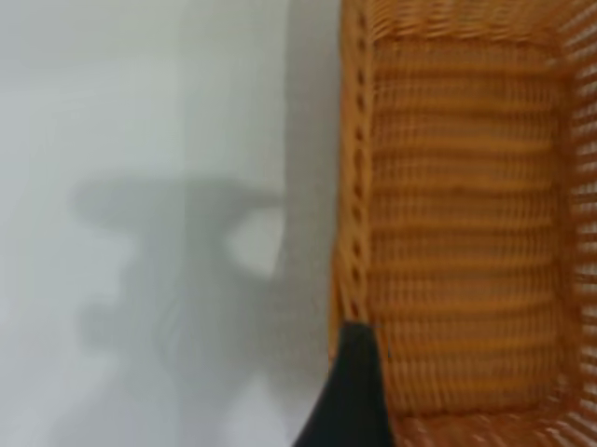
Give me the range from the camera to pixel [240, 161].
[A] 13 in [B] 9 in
A
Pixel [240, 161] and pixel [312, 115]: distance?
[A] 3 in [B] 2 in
B
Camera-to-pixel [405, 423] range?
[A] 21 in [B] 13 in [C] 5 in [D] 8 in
B
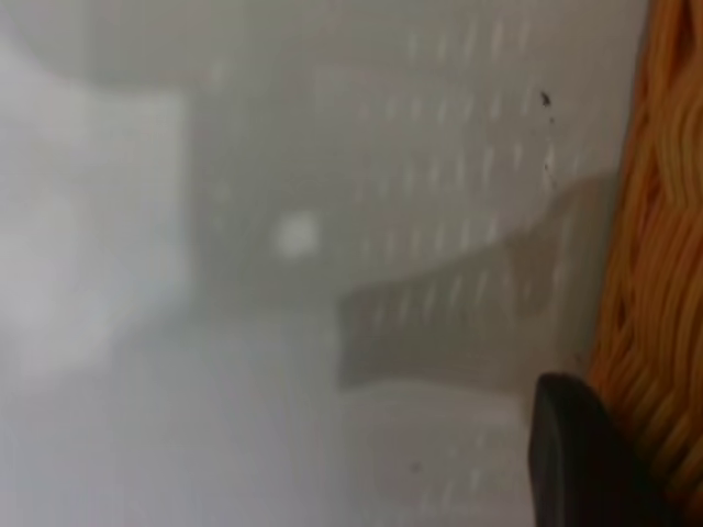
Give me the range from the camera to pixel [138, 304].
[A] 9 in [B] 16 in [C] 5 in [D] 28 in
C
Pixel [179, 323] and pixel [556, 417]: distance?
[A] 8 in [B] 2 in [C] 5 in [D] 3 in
D
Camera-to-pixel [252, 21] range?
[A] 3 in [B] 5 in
B
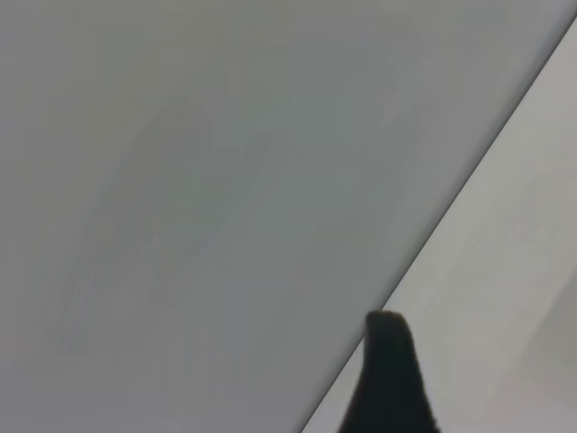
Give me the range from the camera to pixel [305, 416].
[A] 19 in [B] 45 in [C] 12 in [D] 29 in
D
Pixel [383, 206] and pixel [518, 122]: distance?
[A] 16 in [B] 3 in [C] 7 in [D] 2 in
C
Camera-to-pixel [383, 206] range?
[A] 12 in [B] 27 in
B
